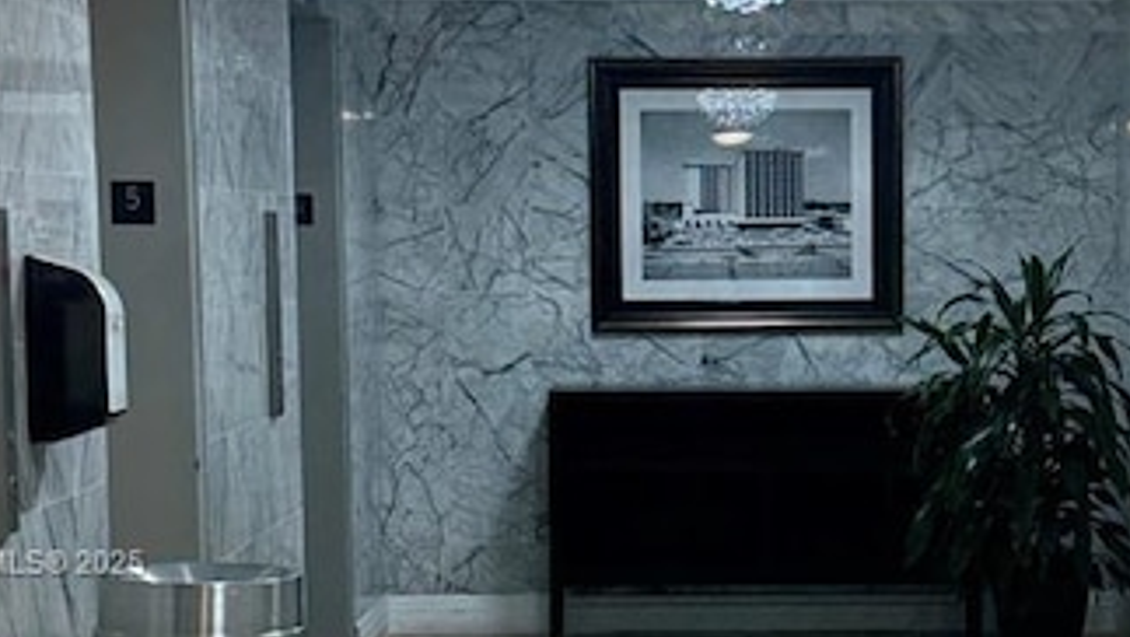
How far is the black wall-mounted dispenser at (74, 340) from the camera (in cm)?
492.6
